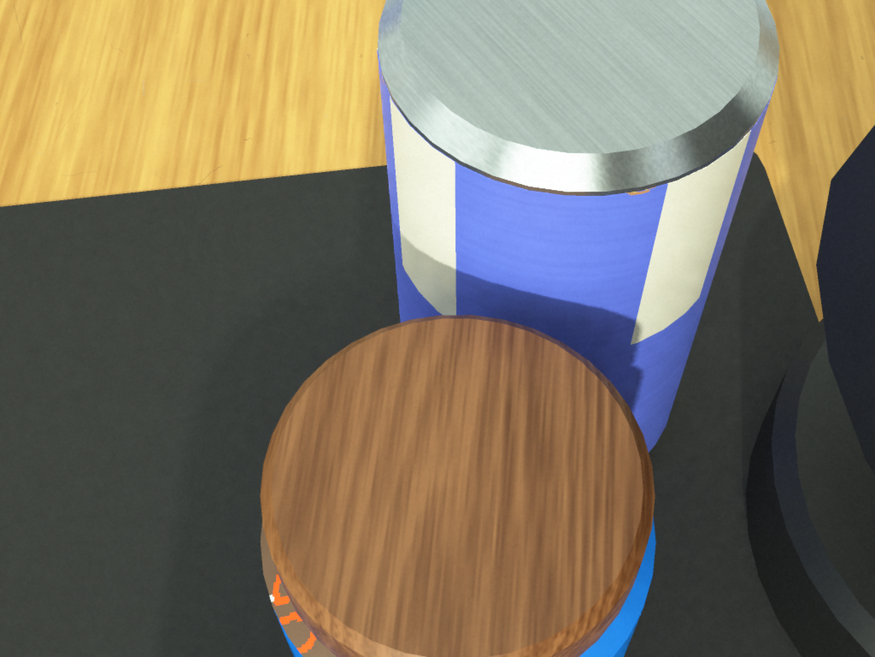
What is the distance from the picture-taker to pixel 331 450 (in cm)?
18.0

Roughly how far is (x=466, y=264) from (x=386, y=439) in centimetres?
3.7

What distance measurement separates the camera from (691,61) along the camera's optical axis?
18.4 cm

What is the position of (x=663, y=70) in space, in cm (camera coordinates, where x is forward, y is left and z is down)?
(18.4, -3.5, -4.0)

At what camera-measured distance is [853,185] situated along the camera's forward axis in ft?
0.633

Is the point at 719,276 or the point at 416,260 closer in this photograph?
the point at 416,260

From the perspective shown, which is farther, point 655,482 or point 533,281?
point 655,482

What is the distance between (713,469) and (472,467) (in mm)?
120

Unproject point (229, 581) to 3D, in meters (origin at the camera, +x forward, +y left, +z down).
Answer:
(0.268, 0.048, 0.058)

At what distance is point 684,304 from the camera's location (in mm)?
217

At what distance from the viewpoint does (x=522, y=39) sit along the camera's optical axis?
18.8cm

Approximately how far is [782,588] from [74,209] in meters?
0.210

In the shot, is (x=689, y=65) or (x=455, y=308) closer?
(x=689, y=65)

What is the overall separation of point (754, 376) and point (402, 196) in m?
0.127

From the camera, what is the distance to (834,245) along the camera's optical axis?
0.205m

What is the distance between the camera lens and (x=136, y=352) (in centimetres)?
30.1

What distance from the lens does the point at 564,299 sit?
0.201m
